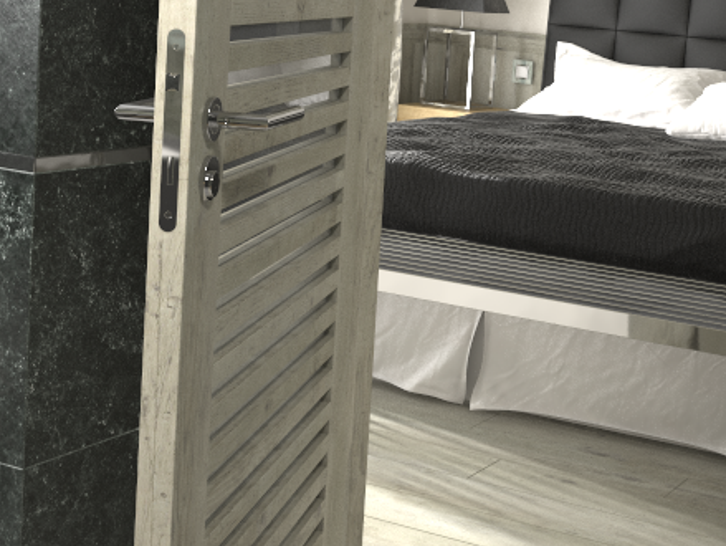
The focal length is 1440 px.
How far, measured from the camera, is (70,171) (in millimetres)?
2658

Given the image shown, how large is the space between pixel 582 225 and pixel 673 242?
12.7 inches

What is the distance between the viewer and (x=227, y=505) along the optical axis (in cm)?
236

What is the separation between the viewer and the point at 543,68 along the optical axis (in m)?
7.69

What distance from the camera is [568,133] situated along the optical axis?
6240mm

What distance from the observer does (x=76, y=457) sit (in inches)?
111

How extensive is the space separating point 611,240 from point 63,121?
2.38 meters

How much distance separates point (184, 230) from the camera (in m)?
1.98

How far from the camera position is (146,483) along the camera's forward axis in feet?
6.76

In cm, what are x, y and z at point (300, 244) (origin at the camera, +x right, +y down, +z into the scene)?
(-11, -5, 255)

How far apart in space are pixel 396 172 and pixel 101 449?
91.7 inches

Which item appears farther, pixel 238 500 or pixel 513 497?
pixel 513 497

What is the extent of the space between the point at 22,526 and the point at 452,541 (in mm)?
1376

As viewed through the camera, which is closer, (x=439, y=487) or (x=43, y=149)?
(x=43, y=149)

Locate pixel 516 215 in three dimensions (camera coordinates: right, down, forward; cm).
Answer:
(51, -19, 478)

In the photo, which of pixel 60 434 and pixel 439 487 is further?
pixel 439 487

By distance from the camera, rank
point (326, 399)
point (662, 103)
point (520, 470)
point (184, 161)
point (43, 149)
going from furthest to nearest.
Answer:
point (662, 103)
point (520, 470)
point (326, 399)
point (43, 149)
point (184, 161)

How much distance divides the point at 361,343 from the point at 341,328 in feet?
0.71

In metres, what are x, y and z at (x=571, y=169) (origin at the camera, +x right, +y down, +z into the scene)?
(0.74, -0.36, 5.10)

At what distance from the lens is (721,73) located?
6.96 meters

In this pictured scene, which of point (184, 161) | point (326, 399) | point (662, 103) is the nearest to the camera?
point (184, 161)

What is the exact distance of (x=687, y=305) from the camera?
404 centimetres

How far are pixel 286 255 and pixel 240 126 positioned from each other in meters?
0.58
